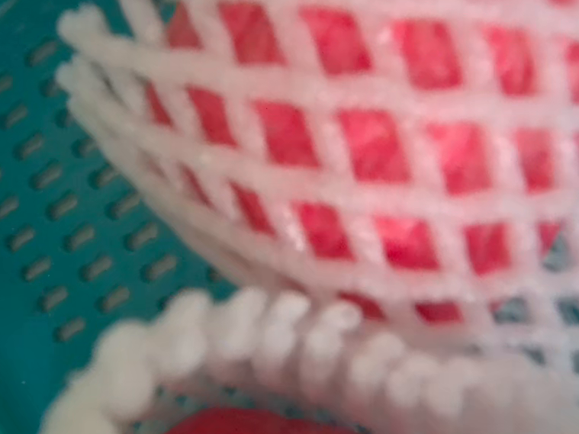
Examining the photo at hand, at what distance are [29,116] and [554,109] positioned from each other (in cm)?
12.7

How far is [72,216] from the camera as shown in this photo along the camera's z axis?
0.136 meters

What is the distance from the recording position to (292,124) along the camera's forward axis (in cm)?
6.4

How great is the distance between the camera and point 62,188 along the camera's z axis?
0.136m

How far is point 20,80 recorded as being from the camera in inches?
5.34

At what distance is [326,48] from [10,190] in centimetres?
11.2

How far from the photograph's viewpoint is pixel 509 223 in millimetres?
67

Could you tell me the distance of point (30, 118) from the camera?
13.6 centimetres

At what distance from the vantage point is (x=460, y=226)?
0.066 m

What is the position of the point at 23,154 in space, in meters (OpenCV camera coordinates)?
(-0.074, -0.016, 0.138)

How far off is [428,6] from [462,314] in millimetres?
37

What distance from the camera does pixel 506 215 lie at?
0.217ft

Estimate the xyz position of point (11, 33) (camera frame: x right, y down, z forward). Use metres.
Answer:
(-0.076, -0.047, 0.135)

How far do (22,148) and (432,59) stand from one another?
11.9 centimetres

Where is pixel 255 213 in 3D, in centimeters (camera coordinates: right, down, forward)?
(-0.5, 0.0, 7.0)

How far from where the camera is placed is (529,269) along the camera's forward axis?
0.229 feet

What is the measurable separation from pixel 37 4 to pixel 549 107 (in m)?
0.130

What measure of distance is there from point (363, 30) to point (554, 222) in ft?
0.115
